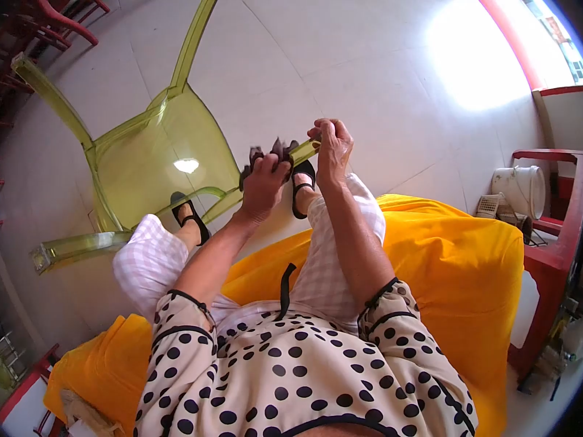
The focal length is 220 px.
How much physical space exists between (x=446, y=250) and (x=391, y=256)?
13.3 cm

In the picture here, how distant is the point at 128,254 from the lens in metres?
0.347

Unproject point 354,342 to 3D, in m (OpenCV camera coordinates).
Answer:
(0.082, 0.158, 0.247)

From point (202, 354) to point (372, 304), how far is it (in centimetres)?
25.5

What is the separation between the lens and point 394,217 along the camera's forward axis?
1.587 feet

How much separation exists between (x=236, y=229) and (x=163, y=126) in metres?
0.680

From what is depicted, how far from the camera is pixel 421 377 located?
16.5cm

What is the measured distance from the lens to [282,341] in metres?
0.238

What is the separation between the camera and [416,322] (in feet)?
0.813

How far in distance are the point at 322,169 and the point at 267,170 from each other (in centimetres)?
12.2

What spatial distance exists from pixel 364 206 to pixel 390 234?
116mm

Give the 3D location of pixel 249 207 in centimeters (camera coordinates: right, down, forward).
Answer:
(-8.2, -2.3, 43.3)

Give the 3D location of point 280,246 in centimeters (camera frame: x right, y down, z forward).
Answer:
(-3.5, 9.0, 70.6)

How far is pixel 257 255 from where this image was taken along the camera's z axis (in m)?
0.703

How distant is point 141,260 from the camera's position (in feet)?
1.162

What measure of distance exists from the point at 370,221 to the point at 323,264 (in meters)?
0.119

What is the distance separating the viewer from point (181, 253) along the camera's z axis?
511 millimetres

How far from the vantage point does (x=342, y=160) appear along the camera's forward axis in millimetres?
345
